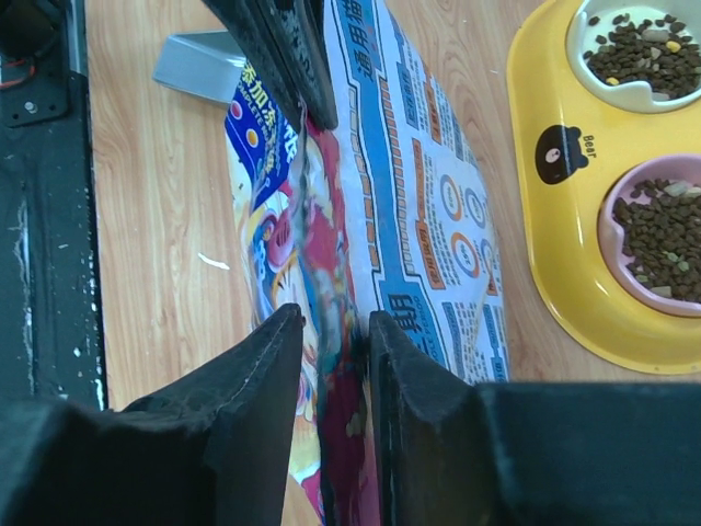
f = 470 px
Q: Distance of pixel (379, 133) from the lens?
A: 19.0 centimetres
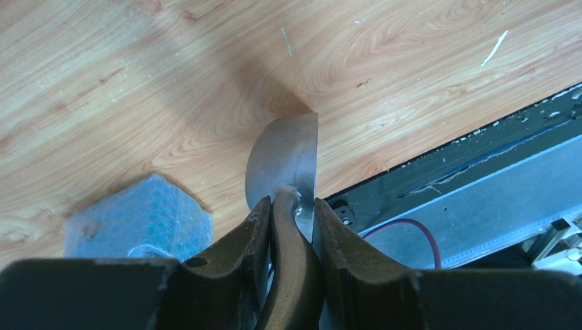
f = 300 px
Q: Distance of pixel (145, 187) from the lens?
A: 26.8 centimetres
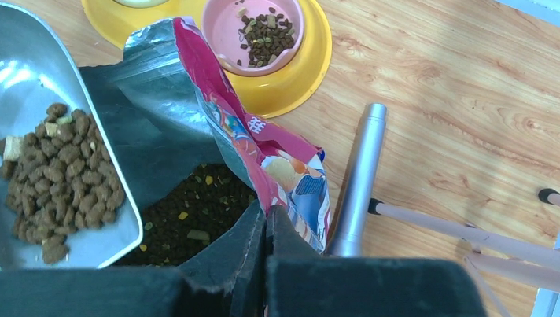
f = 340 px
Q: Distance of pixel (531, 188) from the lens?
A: 44.8 centimetres
